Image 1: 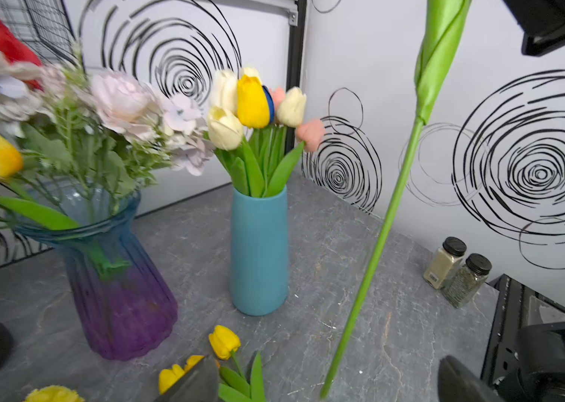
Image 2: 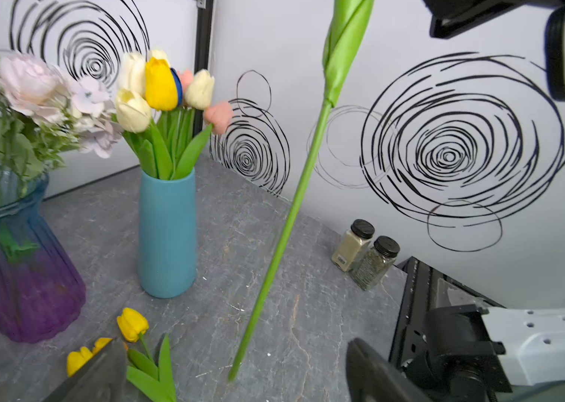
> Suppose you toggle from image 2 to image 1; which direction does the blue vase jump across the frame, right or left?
right
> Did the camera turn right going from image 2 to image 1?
no
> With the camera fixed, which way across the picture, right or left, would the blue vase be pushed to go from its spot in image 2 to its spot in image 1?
right
